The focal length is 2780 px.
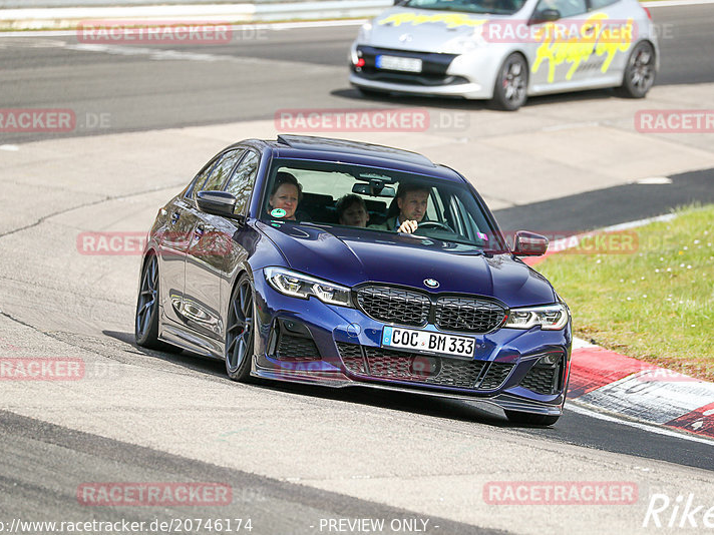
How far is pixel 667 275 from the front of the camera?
26701mm

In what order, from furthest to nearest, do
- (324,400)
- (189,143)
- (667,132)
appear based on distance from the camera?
(667,132) → (189,143) → (324,400)

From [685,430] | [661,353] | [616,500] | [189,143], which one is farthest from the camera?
[189,143]

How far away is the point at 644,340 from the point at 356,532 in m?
12.2

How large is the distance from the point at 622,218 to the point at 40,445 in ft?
71.7

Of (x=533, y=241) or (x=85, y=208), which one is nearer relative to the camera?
(x=533, y=241)

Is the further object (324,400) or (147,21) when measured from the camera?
(147,21)

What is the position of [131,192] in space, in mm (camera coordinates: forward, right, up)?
(32673, -2646, 878)

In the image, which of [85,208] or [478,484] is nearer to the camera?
[478,484]

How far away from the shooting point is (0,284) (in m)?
22.6

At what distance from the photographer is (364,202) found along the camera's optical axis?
18234 millimetres

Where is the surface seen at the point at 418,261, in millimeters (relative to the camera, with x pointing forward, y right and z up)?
(16264, 361, 32)

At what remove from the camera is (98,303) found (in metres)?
23.6

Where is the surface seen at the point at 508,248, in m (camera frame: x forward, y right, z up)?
(18.42, 1.01, 0.12)

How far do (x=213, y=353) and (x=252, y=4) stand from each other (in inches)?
1778

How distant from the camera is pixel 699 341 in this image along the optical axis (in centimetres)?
2228

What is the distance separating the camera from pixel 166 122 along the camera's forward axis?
3967 centimetres

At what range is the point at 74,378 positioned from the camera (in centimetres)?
1481

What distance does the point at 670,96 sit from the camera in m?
49.5

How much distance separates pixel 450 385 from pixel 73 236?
1308 centimetres

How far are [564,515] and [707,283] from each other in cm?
1443

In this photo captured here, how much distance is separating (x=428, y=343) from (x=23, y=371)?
7.48 feet

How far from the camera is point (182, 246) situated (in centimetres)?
1891
